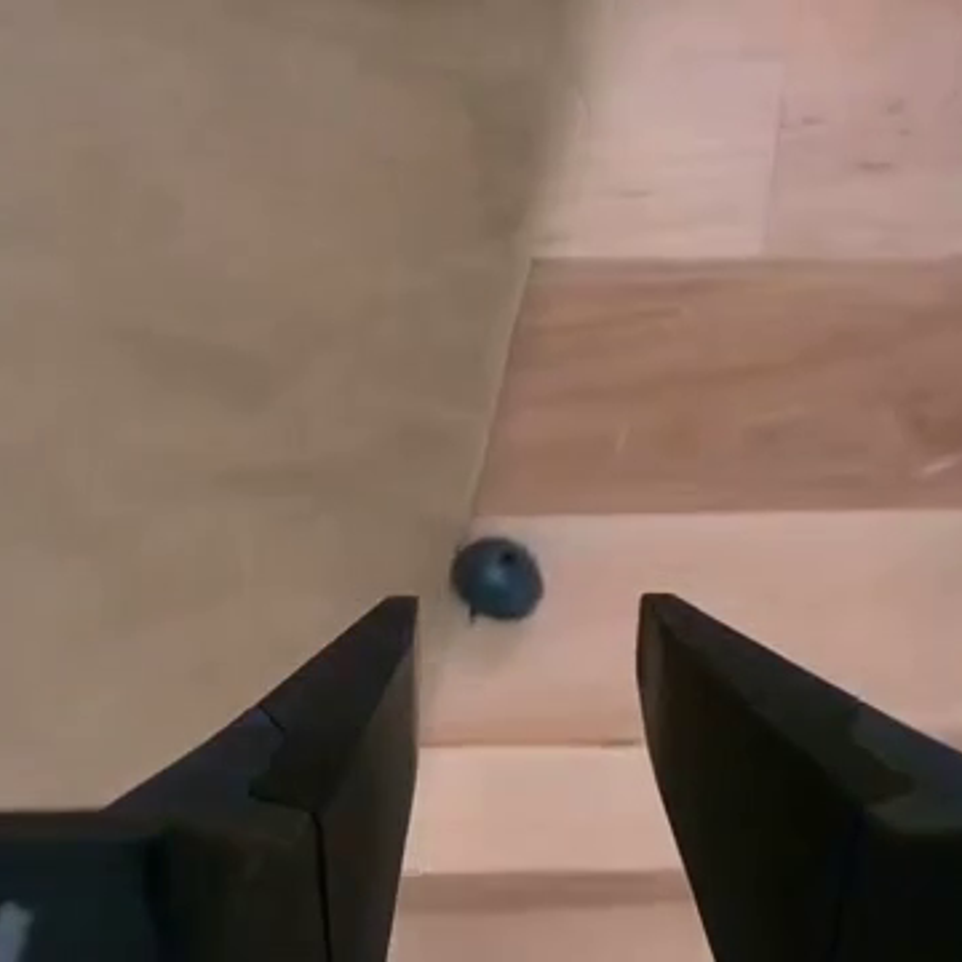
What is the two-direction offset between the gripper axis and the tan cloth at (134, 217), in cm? left by 5.8; up by 4.8
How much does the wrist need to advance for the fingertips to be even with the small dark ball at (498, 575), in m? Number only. 0.037
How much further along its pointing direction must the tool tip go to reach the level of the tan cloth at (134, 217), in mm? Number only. 37
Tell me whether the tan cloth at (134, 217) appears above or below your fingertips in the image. above
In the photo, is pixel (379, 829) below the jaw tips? yes
